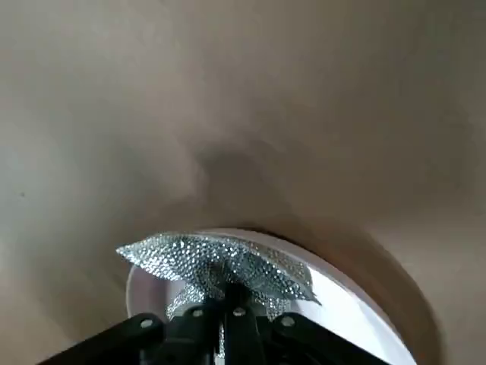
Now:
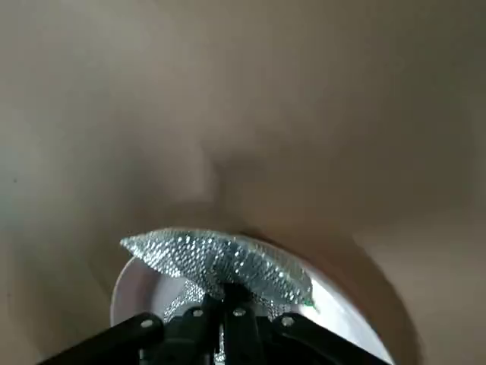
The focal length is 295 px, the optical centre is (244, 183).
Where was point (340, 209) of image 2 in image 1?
[340, 194]
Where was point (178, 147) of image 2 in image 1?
[160, 145]
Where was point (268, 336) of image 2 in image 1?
on the gripper
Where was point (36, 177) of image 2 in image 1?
[34, 189]
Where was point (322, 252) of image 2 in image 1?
[326, 243]
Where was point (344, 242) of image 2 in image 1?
[349, 229]
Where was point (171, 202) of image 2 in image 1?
[163, 203]
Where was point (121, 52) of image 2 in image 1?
[85, 48]
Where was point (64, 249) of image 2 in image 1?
[74, 256]
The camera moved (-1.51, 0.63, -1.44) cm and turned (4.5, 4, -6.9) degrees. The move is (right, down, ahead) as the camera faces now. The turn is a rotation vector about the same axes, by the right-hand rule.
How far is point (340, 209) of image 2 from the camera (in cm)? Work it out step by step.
Match in image 1: (340, 194)
Lens distortion: small
Without the rotation = (340, 194) rotated by (-4.5, -4, 6.9) degrees = (315, 227)
Disparity in x = 315 - 340 = -25 px
Pixels from centre = 315 - 244 = 71 px
Depth = (focal length * move right - pixels from centre * move ahead) / disparity = (295 * (-1.51) - 71 * (-1.44)) / (-25) = (-445.45 - (-102.24)) / (-25) = -343.21 / (-25) = 13.7 cm
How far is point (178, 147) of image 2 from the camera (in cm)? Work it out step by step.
Match in image 1: (160, 145)
Lens distortion: small
Without the rotation = (160, 145) rotated by (-4.5, -4, 6.9) degrees = (142, 157)
Disparity in x = 142 - 178 = -36 px
Pixels from centre = 142 - 244 = -102 px
Depth = (focal length * move right - pixels from centre * move ahead) / disparity = (295 * (-1.51) - (-102) * (-1.44)) / (-36) = (-445.45 - 146.88) / (-36) = -592.33 / (-36) = 16.5 cm
